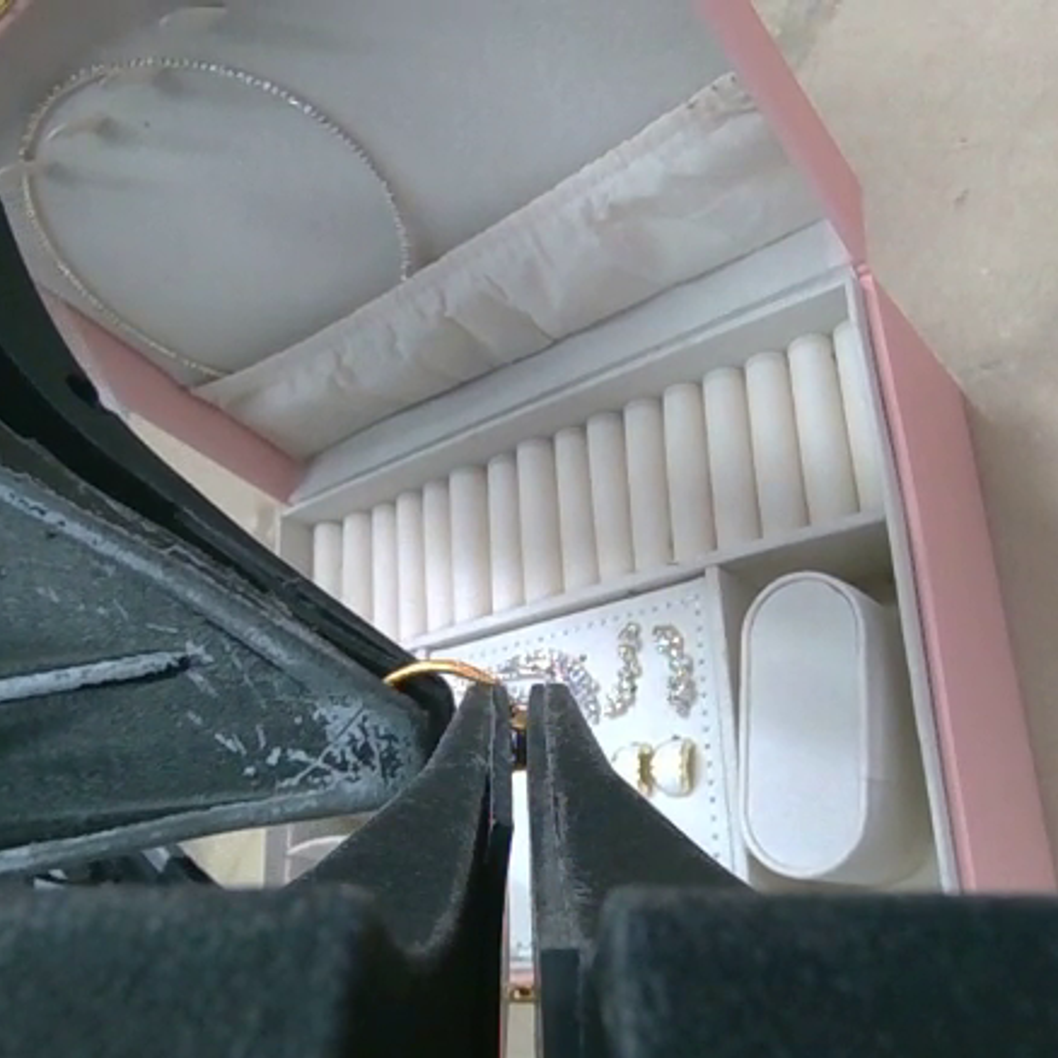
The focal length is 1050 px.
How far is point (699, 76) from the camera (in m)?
0.25
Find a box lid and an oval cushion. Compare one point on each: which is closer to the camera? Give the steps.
Box lid: pixel (213, 194), depth ≈ 29.2 cm
Oval cushion: pixel (817, 725), depth ≈ 24.2 cm
Compare the depths: 24.2 < 29.2
Answer: oval cushion
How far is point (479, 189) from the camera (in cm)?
28.4
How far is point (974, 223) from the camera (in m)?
0.34
